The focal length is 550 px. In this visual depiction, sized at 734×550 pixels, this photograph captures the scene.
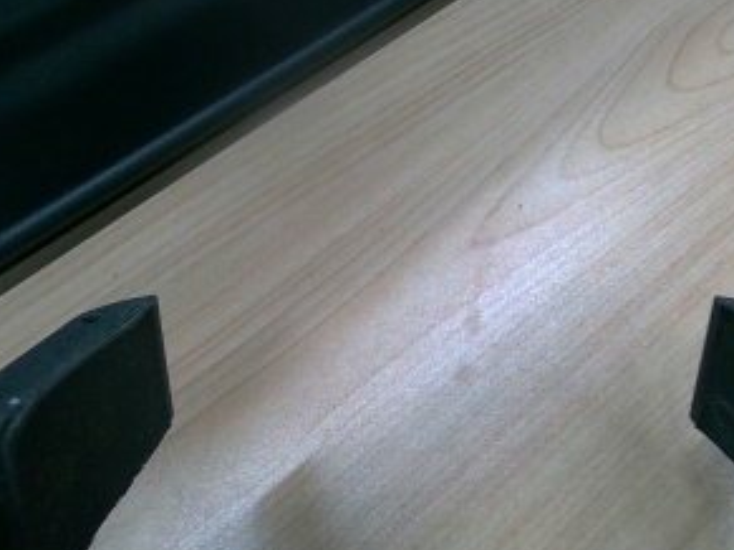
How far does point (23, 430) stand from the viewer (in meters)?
0.062

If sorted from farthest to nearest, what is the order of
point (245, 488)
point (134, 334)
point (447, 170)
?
point (447, 170)
point (245, 488)
point (134, 334)

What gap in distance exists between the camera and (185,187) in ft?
0.795

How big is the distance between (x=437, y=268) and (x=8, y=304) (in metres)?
0.167

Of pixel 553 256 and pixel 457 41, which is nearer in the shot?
pixel 553 256

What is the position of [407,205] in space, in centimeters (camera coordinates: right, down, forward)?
(1.6, -2.7, 21.5)

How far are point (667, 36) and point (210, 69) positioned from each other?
20.6 centimetres

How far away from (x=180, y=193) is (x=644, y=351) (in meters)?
0.192

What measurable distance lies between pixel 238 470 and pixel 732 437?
13.0 cm

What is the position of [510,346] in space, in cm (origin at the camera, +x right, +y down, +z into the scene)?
(4.5, 2.2, 17.0)

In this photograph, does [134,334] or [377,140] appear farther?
[377,140]

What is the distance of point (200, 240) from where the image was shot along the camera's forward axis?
0.736ft

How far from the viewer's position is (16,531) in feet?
0.200

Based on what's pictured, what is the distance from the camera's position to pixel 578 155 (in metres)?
0.212

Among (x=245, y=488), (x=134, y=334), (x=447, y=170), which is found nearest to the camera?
(x=134, y=334)

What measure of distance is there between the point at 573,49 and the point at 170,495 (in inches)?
9.65

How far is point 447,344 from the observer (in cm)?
17.5

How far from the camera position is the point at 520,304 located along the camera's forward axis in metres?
0.178

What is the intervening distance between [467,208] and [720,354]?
128mm

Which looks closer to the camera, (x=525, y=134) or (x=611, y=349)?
(x=611, y=349)

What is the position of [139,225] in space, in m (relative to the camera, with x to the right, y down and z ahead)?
(-0.096, -0.021, 0.232)

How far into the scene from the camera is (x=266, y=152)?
0.247m

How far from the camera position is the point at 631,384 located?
15.6cm
